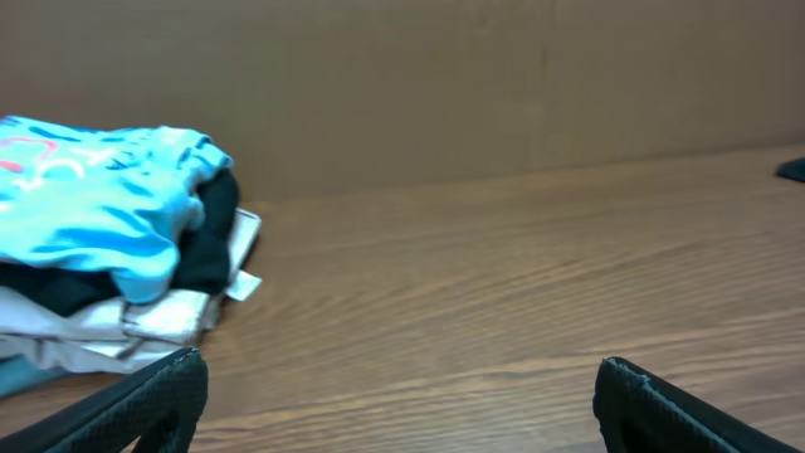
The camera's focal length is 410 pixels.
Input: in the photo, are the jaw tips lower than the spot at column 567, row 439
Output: no
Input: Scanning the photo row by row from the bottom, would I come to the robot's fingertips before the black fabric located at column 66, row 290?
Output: yes
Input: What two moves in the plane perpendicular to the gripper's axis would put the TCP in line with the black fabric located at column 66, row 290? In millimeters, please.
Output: 226 millimeters left, then 85 millimeters down
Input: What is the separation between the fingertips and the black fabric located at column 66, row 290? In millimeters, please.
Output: roughly 287 millimeters
